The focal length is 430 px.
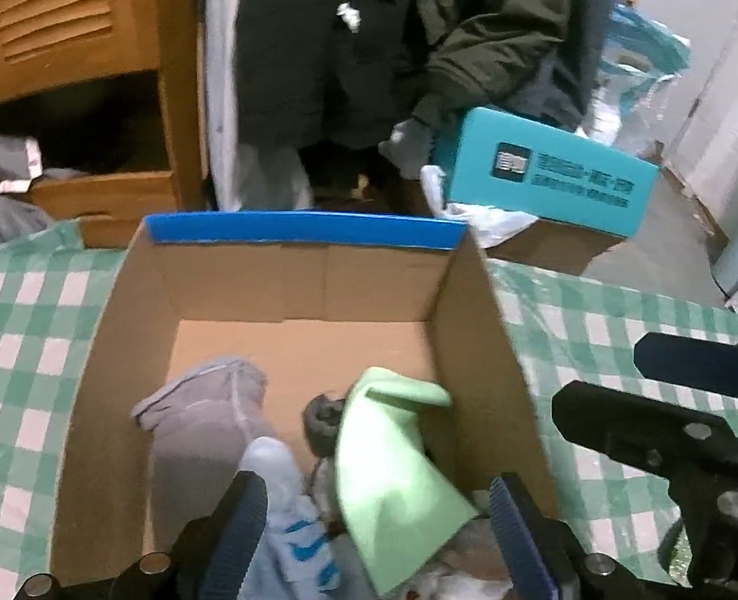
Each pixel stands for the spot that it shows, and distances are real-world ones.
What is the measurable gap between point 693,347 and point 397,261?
211 mm

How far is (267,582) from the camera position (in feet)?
0.523

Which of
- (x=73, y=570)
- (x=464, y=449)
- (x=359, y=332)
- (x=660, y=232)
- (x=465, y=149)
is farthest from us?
(x=660, y=232)

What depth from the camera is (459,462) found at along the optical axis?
0.897 ft

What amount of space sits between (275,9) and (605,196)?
0.526 metres

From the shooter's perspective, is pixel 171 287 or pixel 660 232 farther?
pixel 660 232

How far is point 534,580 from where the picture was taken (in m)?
0.068

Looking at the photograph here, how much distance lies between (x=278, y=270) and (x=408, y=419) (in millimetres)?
139

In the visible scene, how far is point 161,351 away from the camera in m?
0.293

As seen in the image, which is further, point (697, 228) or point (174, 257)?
point (697, 228)

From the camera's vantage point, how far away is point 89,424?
0.178m

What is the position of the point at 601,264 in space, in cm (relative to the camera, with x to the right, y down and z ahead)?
(64.3, -11.7, 106.8)

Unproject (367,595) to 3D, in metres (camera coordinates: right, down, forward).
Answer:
(-0.001, 0.137, 0.166)

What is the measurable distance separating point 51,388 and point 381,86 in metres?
0.516

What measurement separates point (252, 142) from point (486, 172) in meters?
0.312

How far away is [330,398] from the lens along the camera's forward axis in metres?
0.308

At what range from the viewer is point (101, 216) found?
0.735 m

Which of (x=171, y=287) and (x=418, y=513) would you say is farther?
(x=171, y=287)

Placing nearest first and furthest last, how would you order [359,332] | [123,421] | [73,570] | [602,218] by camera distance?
[73,570]
[123,421]
[359,332]
[602,218]

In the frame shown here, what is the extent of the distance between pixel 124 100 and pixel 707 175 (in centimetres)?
210.2

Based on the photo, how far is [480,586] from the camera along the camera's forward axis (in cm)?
16.0

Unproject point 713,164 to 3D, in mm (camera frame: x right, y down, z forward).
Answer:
(1461, -663, 1346)

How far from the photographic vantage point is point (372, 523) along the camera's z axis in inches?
7.63
